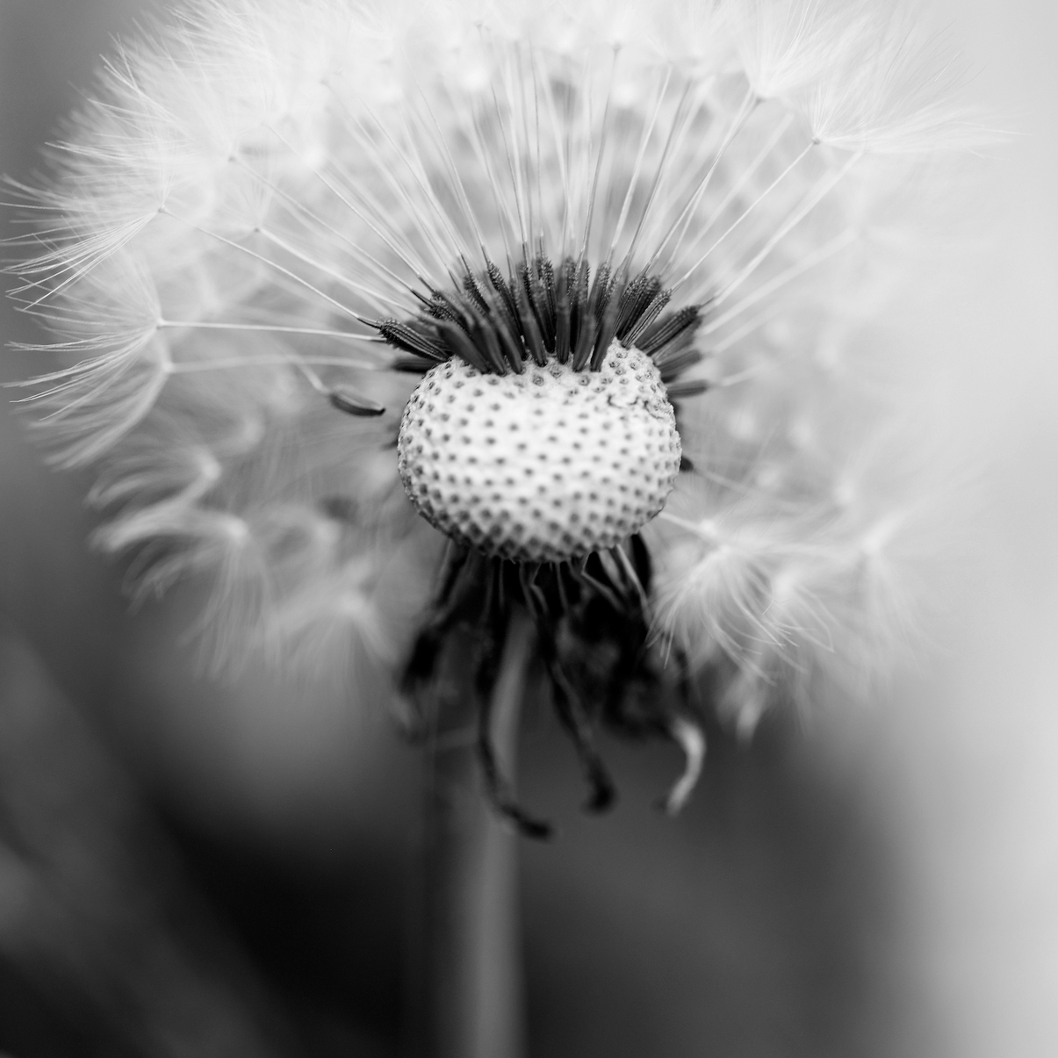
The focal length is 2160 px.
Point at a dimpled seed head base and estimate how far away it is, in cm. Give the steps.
Pixel: (541, 455)
Edges: (400, 463), (680, 446)
Size in the image = √((680 - 400)² + (463 - 446)²) = 281 px
Actual size ≈ 1.2 cm
Depth = focal length · actual size / size in the image = 2160 · 1.2 / 281 = 9.2 cm
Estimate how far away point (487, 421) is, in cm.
9.3
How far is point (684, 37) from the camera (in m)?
0.114
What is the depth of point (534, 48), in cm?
11.0
